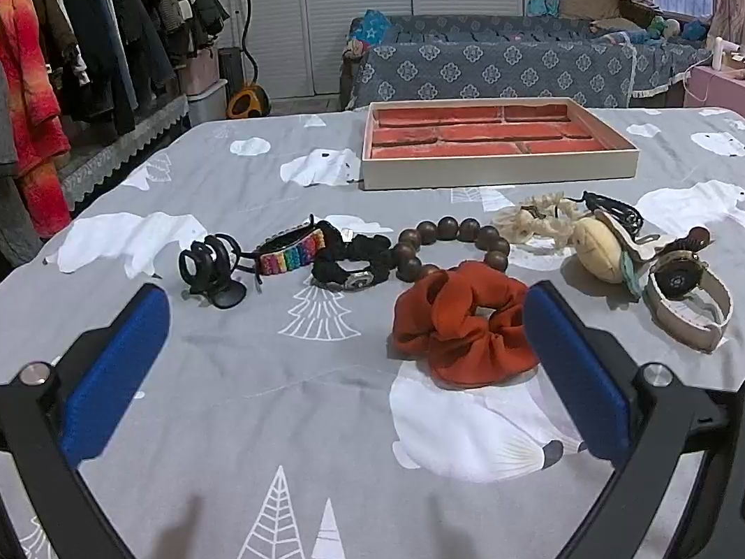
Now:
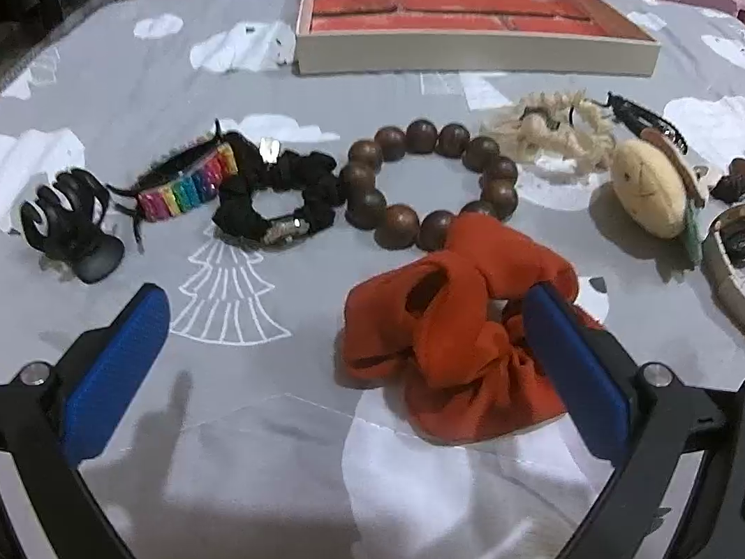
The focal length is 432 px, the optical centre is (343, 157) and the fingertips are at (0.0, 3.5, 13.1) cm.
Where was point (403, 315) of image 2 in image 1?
[425, 304]
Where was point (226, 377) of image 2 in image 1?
[319, 356]
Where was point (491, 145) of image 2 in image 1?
[493, 231]
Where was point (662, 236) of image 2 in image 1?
[611, 281]
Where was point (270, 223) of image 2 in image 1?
[349, 273]
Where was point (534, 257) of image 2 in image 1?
[504, 282]
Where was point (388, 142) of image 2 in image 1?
[425, 231]
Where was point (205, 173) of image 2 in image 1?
[305, 246]
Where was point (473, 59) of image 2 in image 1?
[491, 176]
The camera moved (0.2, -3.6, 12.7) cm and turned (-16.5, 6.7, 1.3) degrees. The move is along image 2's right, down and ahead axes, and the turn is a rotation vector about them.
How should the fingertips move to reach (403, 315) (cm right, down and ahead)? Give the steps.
Match in image 1: (425, 304)
Lens distortion: small
Corrected for the turn = (425, 304) rotated by (16.5, -6.7, -1.3) degrees = (372, 172)
Shift in y = 172 - 315 = -143 px
Pixels from centre = 172 - 157 = 15 px
Depth = (focal length * move down - pixels from centre * move ahead) / shift = (432 * (-3.6) - 15 * 12.7) / (-143) = (-1555.2 - 190.5) / (-143) = -1745.7 / (-143) = 12.2 cm
Right of the camera: about 1.8 cm
Down from the camera: about 4.7 cm
From the fingertips = (right, down, depth) - fingertips = (1.8, 4.7, 12.2) - (0.0, 3.5, 13.1) = (1.8, 1.2, -0.9) cm
Would the fingertips close on that exact spot? yes
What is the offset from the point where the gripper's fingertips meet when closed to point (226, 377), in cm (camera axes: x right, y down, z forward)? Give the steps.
Match in image 1: (319, 356)
Lens distortion: large, but it mostly cancels out here
Corrected for the turn = (319, 356) rotated by (16.5, -6.7, -1.3) degrees = (274, 222)
Shift in y = 222 - 377 = -155 px
Pixels from centre = 222 - 157 = 65 px
Depth = (focal length * move down - pixels from centre * move ahead) / shift = (432 * (-3.6) - 65 * 12.7) / (-155) = (-1555.2 - 825.5) / (-155) = -2380.7 / (-155) = 15.4 cm
Right of the camera: about -4.7 cm
Down from the camera: about 8.9 cm
From the fingertips = (right, down, depth) - fingertips = (-4.7, 8.9, 15.4) - (0.0, 3.5, 13.1) = (-4.7, 5.4, 2.3) cm
Would the fingertips close on that exact spot? no
